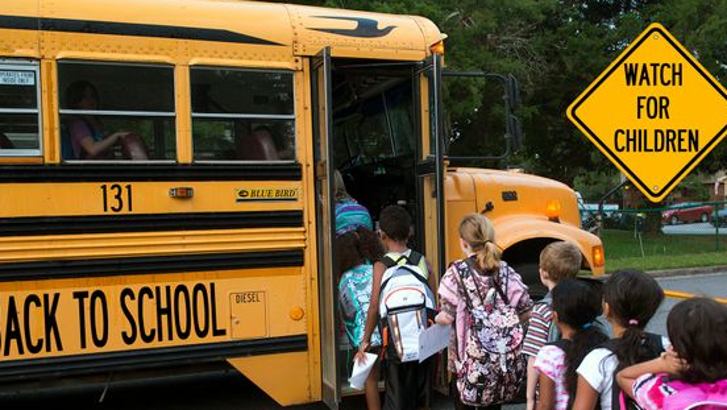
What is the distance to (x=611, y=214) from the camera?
17.7 m

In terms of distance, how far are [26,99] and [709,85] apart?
164 inches

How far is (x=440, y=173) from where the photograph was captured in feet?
14.3

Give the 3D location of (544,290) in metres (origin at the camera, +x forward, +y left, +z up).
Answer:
(5.16, -1.42, -0.67)

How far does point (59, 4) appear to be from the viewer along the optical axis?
376 cm

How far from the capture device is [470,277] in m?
3.22

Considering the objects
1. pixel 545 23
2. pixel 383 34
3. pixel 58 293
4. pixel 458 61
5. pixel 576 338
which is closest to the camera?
pixel 576 338

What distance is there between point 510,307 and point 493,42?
40.1ft

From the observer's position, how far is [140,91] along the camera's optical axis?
12.8 ft

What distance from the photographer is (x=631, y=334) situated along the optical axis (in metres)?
2.37

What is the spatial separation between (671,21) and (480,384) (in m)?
16.1

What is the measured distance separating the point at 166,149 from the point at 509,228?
2.55 meters

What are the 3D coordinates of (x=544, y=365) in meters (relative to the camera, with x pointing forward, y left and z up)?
(2.53, -0.70, -0.62)

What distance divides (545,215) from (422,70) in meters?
1.82

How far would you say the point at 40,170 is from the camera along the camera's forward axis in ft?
12.1

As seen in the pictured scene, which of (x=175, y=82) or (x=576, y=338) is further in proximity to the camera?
(x=175, y=82)

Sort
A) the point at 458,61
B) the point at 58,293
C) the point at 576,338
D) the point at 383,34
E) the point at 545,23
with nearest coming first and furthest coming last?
the point at 576,338 < the point at 58,293 < the point at 383,34 < the point at 458,61 < the point at 545,23

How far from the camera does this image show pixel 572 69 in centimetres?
1726

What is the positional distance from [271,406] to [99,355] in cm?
150

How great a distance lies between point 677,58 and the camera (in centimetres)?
427

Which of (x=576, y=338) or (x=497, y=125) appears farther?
(x=497, y=125)

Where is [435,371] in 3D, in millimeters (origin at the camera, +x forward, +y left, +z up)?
(4096, -446, -1030)

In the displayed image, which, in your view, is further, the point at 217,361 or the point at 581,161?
the point at 581,161
